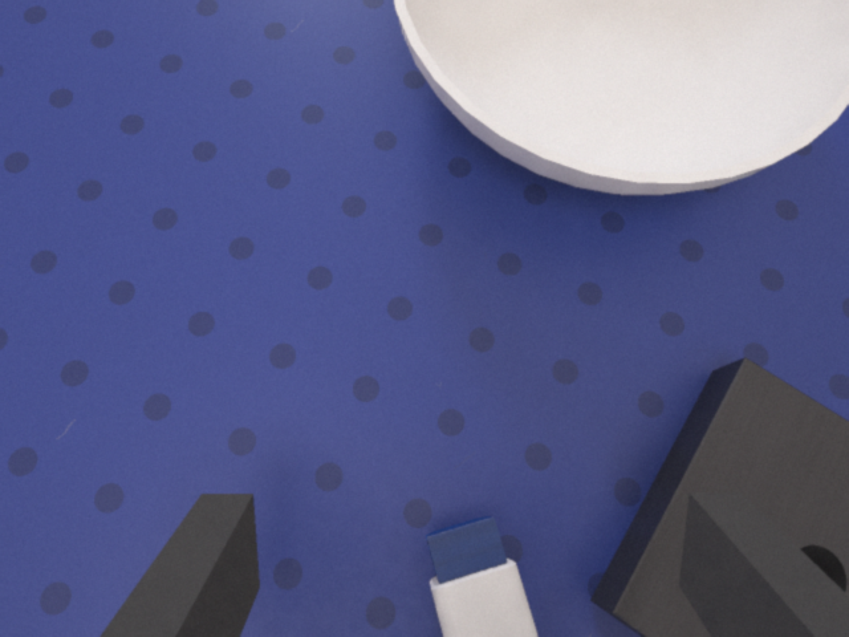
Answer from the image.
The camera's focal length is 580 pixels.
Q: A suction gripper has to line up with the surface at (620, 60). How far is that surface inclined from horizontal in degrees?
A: 0°
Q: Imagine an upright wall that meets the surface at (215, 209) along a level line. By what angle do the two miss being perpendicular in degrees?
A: 0°
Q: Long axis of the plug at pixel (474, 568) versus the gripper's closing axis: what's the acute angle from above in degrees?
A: 74°
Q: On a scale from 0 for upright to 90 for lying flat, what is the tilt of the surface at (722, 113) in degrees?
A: 60°
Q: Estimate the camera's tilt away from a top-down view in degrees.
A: 17°
